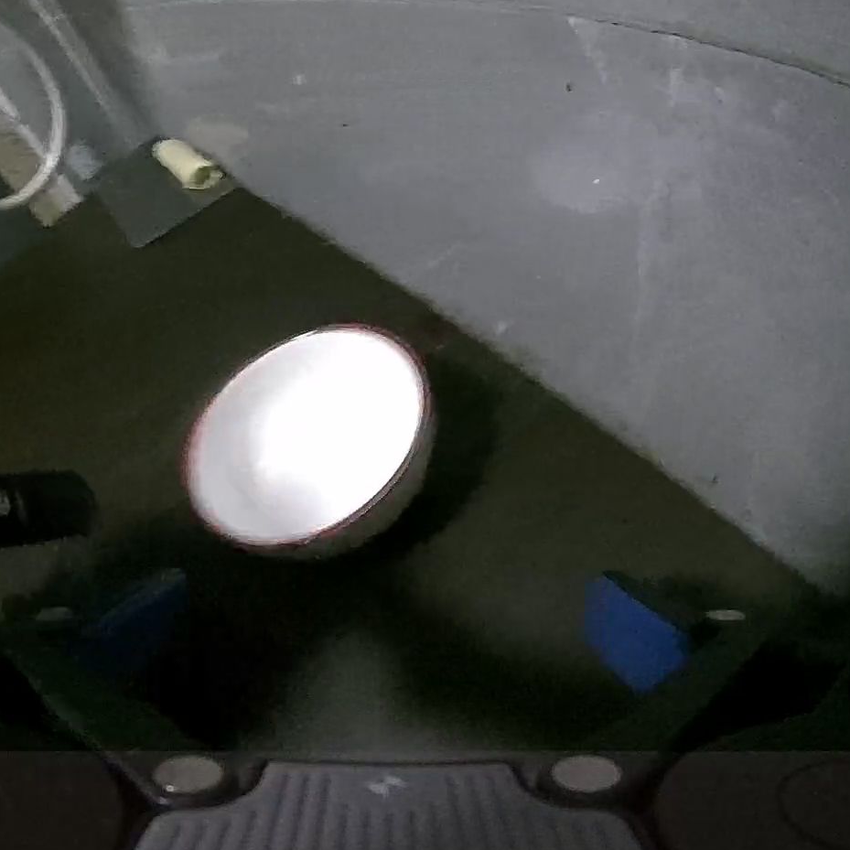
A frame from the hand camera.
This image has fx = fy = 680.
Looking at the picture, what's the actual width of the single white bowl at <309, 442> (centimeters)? 8.5
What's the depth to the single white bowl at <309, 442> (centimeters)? 22.2
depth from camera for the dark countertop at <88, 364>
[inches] 14.1
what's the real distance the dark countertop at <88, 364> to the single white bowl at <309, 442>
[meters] 0.202
